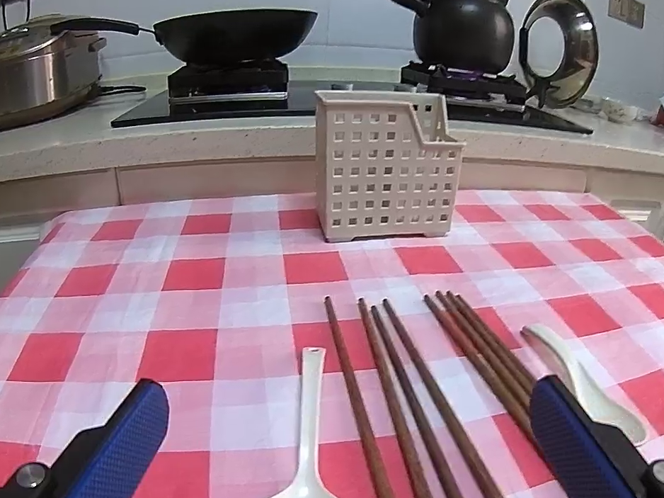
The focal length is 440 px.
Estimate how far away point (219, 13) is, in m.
0.579
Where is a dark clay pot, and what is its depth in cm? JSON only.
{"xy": [463, 25], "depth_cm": 71.3}
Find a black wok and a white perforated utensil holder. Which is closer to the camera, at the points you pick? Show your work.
Black wok: at (215, 38), depth ~ 62.6 cm
White perforated utensil holder: at (388, 156), depth ~ 42.3 cm
Depths: 42.3 < 62.6
Answer: white perforated utensil holder
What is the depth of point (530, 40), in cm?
94.3
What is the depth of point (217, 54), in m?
0.656
